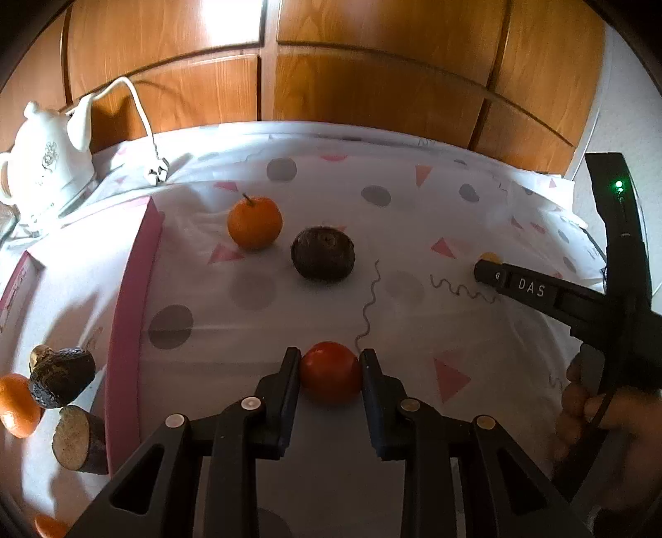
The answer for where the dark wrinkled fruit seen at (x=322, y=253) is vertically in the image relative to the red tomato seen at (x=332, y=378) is up.
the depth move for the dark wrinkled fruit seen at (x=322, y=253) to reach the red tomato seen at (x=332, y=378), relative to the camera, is closer
